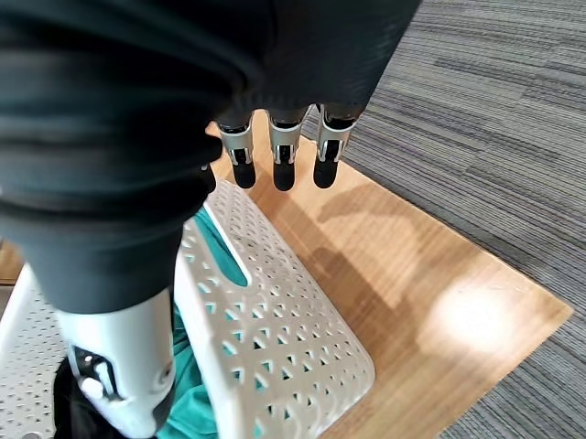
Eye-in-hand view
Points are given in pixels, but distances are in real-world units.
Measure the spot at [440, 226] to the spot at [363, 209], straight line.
Roughly 6.7 cm.
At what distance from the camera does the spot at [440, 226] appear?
Roughly 23.9 cm.
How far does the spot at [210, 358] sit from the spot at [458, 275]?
Roughly 19.7 cm.
